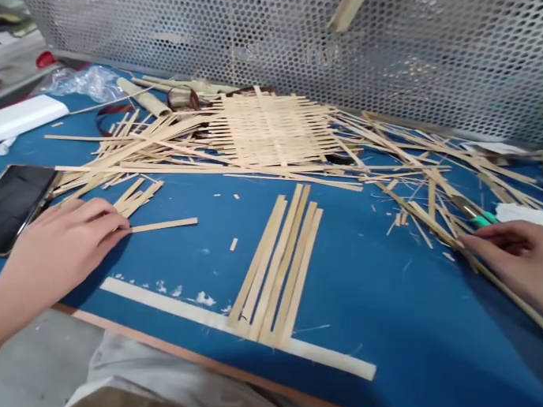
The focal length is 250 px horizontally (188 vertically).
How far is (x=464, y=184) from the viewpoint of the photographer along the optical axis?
1.672 ft

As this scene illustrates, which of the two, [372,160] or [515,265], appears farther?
[372,160]

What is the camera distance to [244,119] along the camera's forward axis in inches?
16.75

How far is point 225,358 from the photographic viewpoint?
0.787ft

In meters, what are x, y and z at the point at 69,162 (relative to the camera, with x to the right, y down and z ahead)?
(-0.307, -0.085, 0.314)

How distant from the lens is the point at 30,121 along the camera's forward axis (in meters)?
0.323

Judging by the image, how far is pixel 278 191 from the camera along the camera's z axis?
15.32 inches

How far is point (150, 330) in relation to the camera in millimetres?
230

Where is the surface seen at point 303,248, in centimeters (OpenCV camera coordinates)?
(3.5, 7.4, 34.1)

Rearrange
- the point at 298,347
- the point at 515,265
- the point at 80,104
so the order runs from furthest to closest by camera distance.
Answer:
1. the point at 80,104
2. the point at 515,265
3. the point at 298,347

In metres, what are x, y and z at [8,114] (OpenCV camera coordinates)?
(-0.431, -0.200, 0.309)

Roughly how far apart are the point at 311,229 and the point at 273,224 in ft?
0.166

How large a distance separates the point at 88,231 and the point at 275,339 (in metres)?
0.229

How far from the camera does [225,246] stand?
1.018 feet

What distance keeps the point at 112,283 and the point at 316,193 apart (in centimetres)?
31.8

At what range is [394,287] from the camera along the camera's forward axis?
0.340m

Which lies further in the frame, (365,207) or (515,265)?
(365,207)

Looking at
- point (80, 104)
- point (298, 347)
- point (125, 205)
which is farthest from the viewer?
point (80, 104)

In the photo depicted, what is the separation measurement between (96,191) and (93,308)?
0.194 metres

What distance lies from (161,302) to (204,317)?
48 mm

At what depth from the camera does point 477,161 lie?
21.74 inches

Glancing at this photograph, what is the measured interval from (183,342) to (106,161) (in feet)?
1.041
